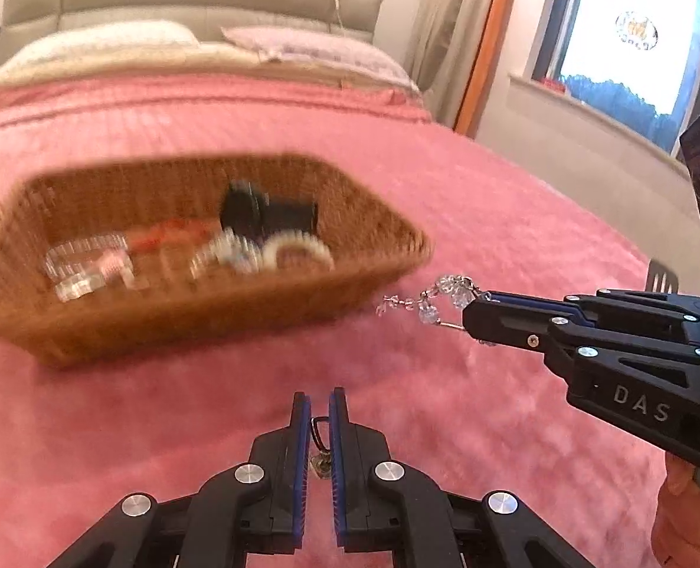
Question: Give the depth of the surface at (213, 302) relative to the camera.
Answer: 6.0 inches

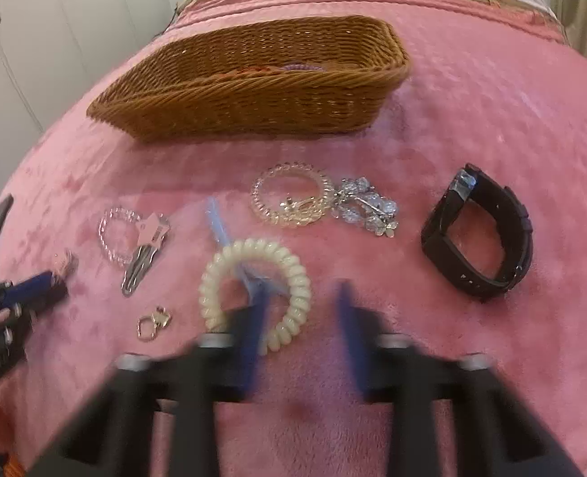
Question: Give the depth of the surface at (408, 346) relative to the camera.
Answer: 3.0 inches

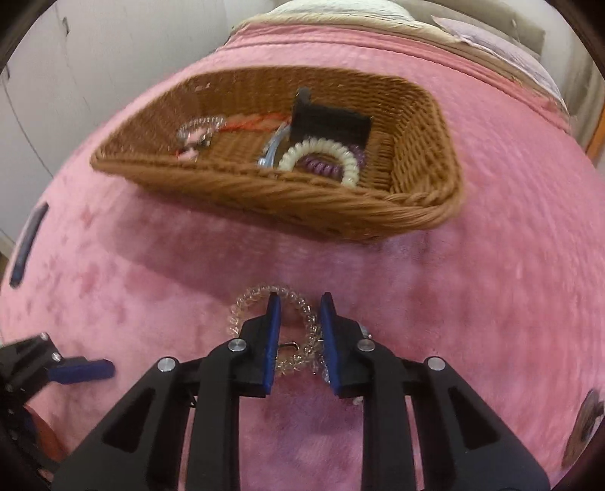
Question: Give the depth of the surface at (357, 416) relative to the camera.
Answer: 3.6 inches

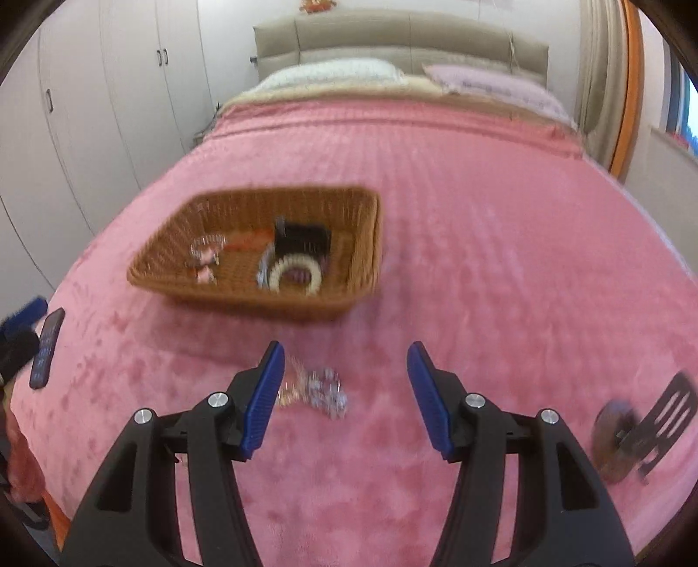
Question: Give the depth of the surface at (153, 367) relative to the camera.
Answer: 8.8 inches

